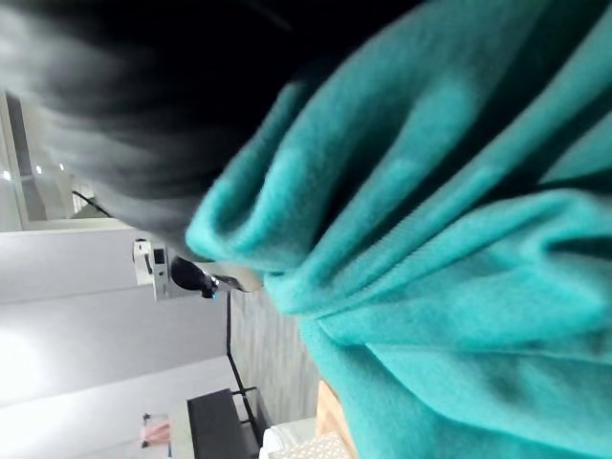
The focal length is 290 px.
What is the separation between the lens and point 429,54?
0.04 meters

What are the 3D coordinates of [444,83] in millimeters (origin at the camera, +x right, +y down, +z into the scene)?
(23, -25, 46)

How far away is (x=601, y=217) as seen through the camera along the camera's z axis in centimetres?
4.6

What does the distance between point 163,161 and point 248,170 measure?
0.03 metres

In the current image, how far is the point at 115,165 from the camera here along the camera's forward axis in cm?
7.2

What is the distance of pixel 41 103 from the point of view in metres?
0.06

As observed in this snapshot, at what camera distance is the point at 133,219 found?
8.6cm

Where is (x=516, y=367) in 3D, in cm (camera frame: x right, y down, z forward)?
(4.3, 2.5, 5.6)

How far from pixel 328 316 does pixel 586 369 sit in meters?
0.05

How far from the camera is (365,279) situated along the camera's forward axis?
0.06m

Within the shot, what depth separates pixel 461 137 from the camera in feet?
0.17

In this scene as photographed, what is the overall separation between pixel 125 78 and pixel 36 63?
16mm

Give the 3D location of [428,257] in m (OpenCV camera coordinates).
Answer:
(0.026, 0.003, 0.057)

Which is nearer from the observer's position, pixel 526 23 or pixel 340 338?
pixel 526 23

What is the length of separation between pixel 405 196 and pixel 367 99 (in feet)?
0.07

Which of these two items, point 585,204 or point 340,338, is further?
point 340,338

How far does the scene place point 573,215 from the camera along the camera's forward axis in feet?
0.16

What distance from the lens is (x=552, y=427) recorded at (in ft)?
0.17

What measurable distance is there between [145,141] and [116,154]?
1.0cm

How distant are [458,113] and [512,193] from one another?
0.02 metres

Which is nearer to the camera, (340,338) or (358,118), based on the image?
(358,118)
